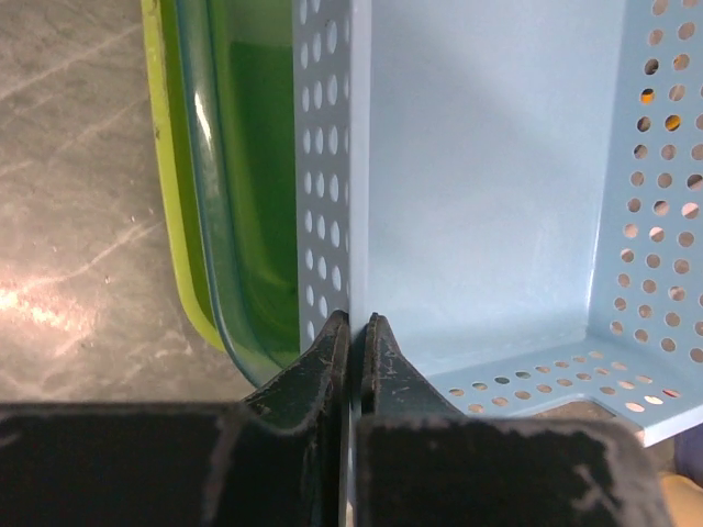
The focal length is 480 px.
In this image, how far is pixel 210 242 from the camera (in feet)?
0.722

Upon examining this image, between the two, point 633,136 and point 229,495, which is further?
point 633,136

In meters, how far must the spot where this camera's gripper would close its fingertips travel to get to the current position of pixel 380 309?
0.070

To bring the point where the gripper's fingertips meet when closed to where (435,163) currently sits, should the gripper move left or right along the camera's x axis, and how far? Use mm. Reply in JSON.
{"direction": "right", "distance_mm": 35}

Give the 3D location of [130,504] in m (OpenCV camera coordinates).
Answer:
(-0.014, 0.015, 0.031)

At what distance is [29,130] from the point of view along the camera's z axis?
29.3 centimetres

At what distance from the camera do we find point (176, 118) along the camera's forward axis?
23.2 cm

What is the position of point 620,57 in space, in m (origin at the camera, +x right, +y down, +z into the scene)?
(0.151, -0.116, 0.255)

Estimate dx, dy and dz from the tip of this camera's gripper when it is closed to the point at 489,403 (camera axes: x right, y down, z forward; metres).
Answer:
(0.060, 0.047, 0.068)

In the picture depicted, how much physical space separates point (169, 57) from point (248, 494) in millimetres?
229

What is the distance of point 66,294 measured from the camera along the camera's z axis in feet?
1.050

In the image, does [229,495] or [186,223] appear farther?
[186,223]

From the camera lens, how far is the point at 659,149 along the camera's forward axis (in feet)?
0.788

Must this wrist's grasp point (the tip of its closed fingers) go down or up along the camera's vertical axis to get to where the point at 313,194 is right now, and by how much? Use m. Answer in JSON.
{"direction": "up", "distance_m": 0.041}

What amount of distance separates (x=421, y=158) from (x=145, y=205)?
0.663 feet

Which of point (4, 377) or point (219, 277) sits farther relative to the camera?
point (4, 377)

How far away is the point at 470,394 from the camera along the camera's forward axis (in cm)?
22.2

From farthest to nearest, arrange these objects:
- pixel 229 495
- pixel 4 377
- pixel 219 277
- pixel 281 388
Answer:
pixel 4 377 → pixel 219 277 → pixel 281 388 → pixel 229 495

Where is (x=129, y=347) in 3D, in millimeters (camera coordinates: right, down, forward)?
(-155, 59, 342)

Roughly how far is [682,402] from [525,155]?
0.145 metres

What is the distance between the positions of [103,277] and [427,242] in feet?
0.742

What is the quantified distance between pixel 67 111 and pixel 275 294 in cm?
17.9

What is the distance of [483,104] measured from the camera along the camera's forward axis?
22.5 centimetres

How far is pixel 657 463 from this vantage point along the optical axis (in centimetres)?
64.5

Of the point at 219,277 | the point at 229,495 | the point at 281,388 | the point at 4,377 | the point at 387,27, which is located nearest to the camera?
the point at 229,495

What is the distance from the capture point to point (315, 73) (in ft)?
0.486

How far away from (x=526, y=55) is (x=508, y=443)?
9.58 inches
